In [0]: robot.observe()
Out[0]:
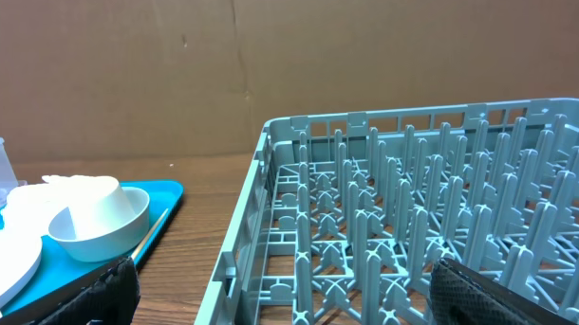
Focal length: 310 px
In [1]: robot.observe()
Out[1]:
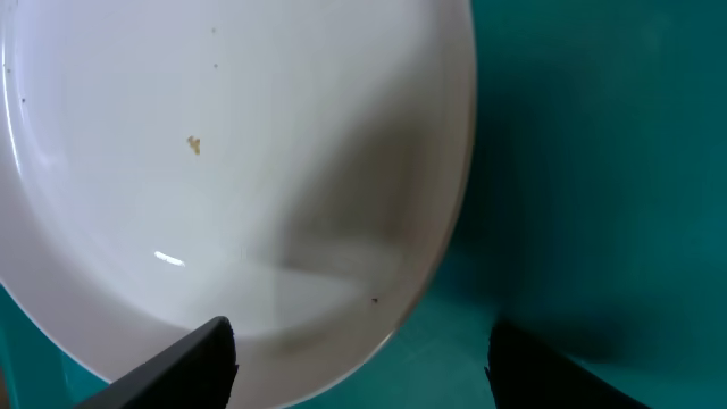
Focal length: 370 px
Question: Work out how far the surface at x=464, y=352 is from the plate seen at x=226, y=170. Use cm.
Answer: 9 cm

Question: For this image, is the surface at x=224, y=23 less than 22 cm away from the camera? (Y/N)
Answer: Y

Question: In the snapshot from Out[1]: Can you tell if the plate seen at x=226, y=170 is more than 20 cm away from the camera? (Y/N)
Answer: N

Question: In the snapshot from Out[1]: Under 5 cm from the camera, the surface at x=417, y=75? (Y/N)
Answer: N

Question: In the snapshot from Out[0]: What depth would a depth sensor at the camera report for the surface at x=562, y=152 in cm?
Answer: 46 cm

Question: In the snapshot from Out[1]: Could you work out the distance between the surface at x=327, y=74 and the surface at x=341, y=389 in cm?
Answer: 10 cm

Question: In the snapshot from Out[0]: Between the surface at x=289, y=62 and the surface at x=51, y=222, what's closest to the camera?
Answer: the surface at x=51, y=222

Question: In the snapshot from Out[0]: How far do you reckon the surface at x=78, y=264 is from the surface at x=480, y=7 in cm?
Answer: 70 cm

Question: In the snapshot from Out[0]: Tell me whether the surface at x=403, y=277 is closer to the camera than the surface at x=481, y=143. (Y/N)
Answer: Y

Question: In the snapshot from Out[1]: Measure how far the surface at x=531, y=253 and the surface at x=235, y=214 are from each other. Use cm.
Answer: 9 cm

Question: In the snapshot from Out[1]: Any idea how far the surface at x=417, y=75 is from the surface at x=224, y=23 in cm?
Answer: 6 cm

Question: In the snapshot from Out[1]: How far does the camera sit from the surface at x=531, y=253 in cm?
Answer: 10 cm

